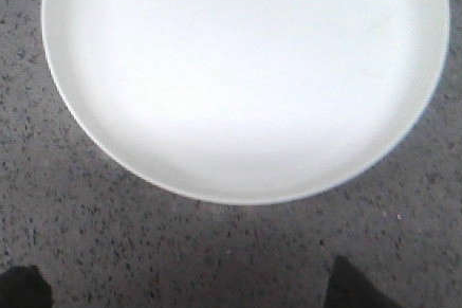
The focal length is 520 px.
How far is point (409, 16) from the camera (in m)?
0.247
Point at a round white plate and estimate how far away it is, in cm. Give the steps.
Pixel: (241, 80)
Edges: (55, 81), (437, 81)
Span in pixels = 437 − 55 = 382 px
Real span ≈ 16.8 cm
Depth = focal length × real span / span in pixels = 520 × 16.8 / 382 = 22.9 cm
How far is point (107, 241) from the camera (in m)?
0.237
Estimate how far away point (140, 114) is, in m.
0.250
